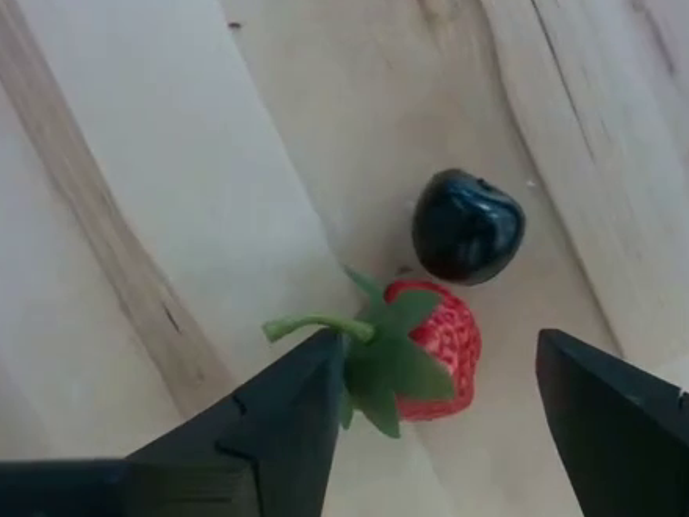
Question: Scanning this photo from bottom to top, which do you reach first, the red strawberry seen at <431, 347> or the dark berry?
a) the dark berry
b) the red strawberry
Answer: b

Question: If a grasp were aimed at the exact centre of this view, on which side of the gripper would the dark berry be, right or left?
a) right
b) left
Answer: a

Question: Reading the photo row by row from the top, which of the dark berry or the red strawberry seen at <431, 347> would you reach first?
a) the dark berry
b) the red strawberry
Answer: a

